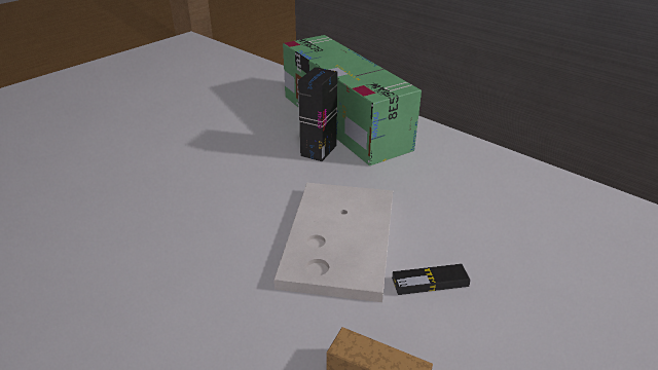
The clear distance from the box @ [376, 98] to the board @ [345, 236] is 5 centimetres.
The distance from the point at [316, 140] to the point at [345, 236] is 14 centimetres.
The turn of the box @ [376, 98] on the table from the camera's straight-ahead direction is 31 degrees.
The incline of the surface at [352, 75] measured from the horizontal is 0 degrees.
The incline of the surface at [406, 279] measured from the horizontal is 0 degrees.
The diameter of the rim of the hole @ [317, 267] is 2 centimetres.
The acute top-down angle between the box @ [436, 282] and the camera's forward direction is 81 degrees.
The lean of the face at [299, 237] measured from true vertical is 90 degrees.
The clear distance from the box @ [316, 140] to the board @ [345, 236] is 5 centimetres.
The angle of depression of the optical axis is 35 degrees.
